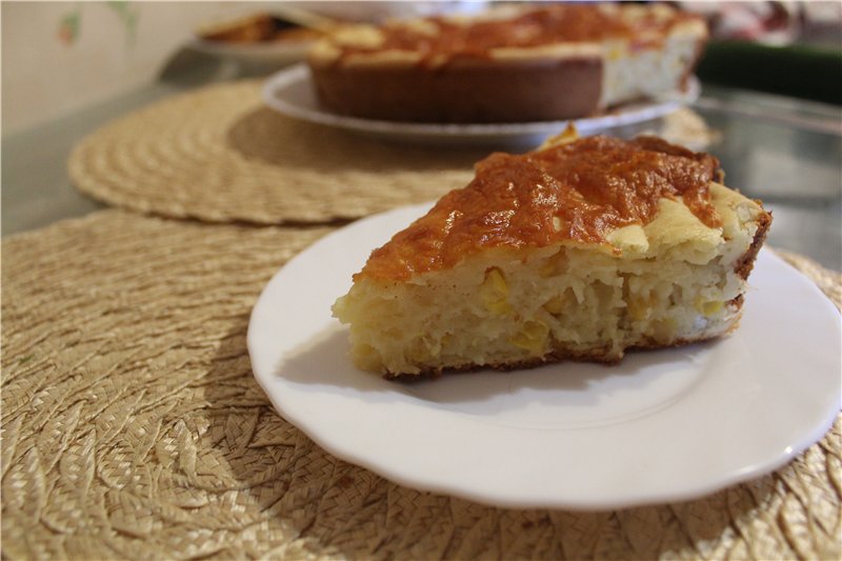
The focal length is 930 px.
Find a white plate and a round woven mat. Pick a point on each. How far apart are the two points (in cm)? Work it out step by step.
White plate: pixel (503, 134), depth: about 46.3 cm
Round woven mat: pixel (255, 163), depth: about 48.8 cm
Gap in the image plane: about 12.9 cm
Depth gap = 48.8 - 46.3 = 2.5 cm
Distance = sqrt(gap in the image plane^2 + depth gap^2) = sqrt(12.9^2 + 2.5^2) = 13.1 cm
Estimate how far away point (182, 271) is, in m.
0.381
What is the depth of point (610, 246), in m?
0.305
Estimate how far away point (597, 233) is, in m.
0.307
